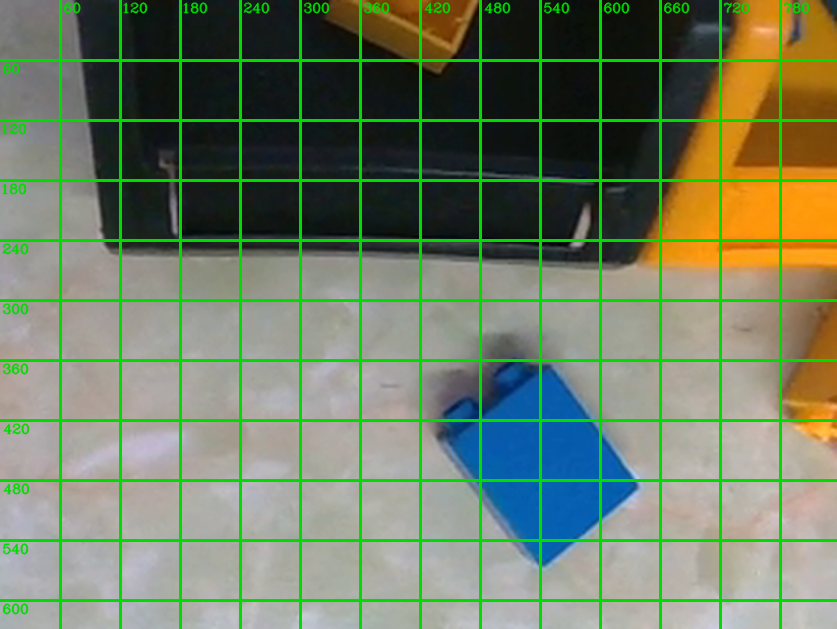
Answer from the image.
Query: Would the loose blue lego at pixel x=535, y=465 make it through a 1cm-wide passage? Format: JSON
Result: {"result": false}
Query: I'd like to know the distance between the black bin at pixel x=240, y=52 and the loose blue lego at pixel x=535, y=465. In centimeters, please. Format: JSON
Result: {"result_cm": 12.4}
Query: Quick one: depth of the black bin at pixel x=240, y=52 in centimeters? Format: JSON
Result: {"result_cm": 24.9}
